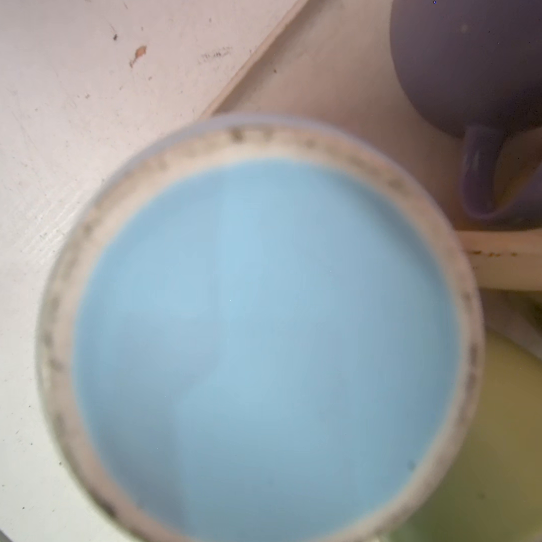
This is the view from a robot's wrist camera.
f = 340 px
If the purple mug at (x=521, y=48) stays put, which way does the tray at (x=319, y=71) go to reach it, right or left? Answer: Right.
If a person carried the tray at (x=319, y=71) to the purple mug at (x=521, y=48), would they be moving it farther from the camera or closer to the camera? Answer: Closer.
